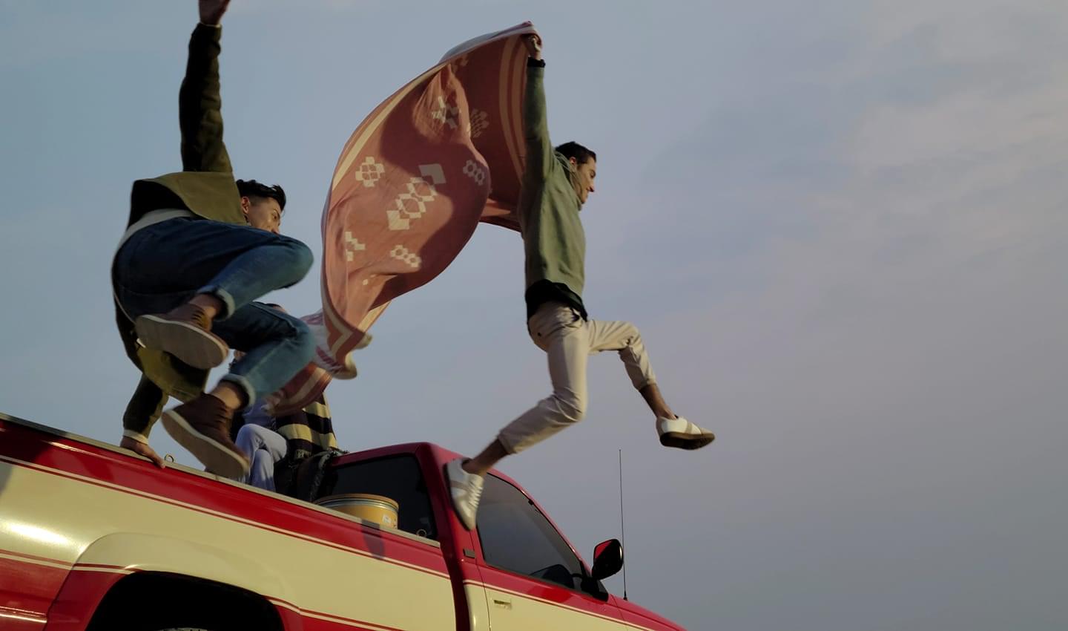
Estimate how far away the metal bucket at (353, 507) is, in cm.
461.7
